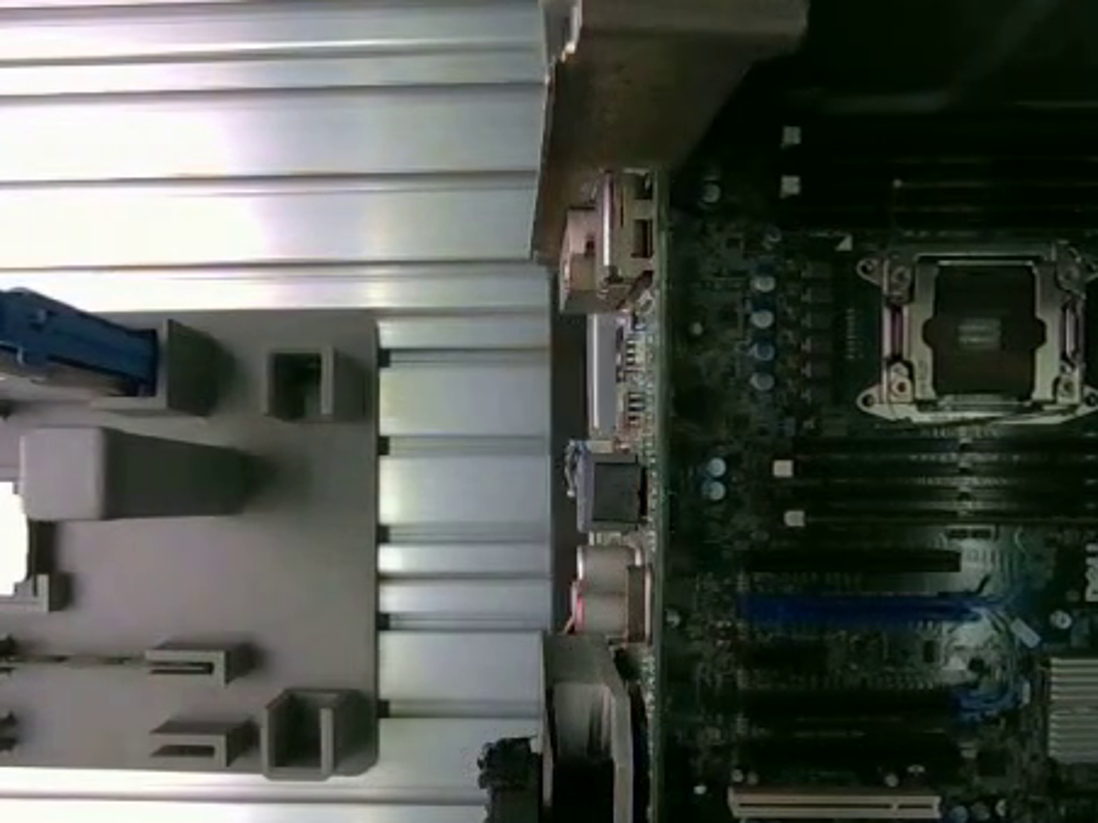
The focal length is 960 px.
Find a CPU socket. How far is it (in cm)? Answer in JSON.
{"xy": [984, 322], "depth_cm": 39.8}
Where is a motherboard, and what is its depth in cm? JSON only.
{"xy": [989, 373], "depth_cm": 39.8}
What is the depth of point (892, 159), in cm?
39.9
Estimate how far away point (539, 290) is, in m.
0.427
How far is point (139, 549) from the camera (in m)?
0.434
